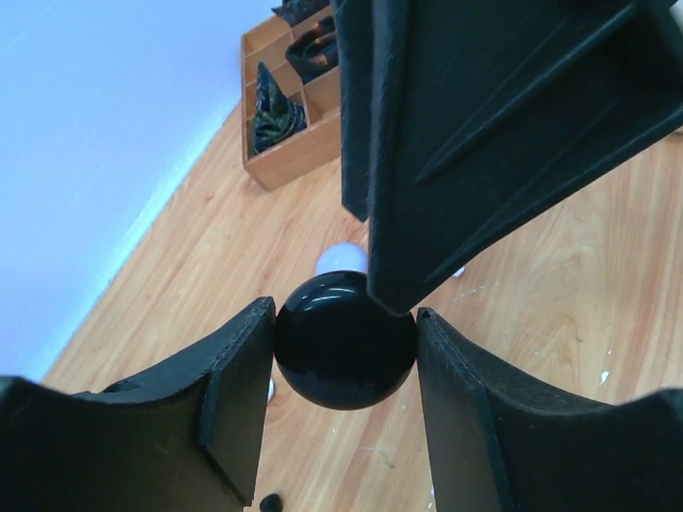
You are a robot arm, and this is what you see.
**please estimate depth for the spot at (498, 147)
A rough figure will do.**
9 cm

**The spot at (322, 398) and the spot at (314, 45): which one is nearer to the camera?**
the spot at (322, 398)

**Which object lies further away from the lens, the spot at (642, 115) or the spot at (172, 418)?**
the spot at (642, 115)

